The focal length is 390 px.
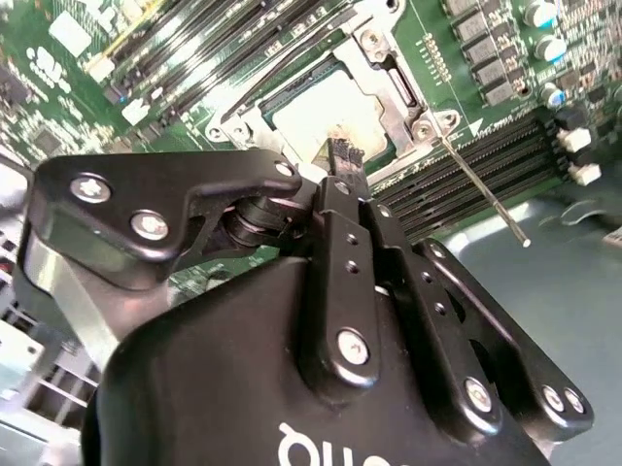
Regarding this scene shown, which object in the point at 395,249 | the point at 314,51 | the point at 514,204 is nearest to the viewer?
the point at 395,249

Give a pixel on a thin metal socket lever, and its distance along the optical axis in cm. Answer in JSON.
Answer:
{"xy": [486, 189], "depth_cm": 14.9}

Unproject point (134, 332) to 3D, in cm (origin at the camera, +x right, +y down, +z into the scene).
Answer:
(-2.8, 1.6, 6.3)

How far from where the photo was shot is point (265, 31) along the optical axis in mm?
157

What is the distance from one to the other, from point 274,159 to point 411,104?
0.085 metres

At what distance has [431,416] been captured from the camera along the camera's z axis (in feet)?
0.237

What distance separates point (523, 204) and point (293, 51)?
144 mm

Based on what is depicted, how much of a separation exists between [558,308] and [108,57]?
21.2 centimetres

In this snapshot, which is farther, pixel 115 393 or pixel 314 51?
pixel 314 51

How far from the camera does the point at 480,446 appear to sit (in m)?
0.071

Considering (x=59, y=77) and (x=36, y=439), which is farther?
(x=36, y=439)

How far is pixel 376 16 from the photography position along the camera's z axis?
0.152 metres

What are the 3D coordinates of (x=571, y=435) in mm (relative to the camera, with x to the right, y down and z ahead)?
(60, 46, 86)

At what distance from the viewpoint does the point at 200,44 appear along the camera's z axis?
0.160 m

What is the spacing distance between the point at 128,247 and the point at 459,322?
0.074 m

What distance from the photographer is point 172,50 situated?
162 millimetres

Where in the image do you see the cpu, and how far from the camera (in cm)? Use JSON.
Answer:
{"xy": [321, 111], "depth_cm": 17.1}

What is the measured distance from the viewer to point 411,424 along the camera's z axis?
0.069m

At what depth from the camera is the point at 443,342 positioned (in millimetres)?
80
